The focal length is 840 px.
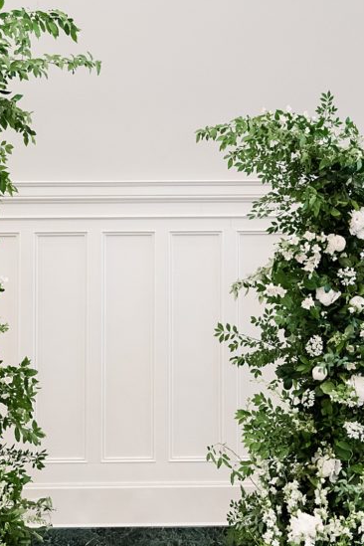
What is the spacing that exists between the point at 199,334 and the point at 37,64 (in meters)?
1.30

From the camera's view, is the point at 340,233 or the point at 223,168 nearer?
the point at 340,233

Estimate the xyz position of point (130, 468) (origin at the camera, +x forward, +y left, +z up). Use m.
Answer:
(3.12, 0.19, -0.72)

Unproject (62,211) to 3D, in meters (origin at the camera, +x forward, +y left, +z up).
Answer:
(3.11, 0.45, 0.23)

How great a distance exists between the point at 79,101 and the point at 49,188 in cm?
34

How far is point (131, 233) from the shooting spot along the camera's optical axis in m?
3.14

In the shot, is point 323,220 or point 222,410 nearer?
point 323,220

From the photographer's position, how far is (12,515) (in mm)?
2370

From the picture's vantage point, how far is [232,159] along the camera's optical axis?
7.84 feet

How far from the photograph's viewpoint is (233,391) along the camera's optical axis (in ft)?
10.3

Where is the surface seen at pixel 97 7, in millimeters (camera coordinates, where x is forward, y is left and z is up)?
(2962, 302, 957)

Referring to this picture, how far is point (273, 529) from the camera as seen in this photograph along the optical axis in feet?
7.53

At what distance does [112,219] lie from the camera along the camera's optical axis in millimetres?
3128

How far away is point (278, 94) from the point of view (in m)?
3.12

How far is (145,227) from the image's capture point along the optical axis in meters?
3.14

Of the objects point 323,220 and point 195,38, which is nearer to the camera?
point 323,220

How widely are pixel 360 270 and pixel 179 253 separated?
38.8 inches

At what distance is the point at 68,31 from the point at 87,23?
0.77 metres

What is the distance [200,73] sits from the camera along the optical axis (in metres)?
3.05

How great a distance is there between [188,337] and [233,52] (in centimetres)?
106

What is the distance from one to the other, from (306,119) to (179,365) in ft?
3.86
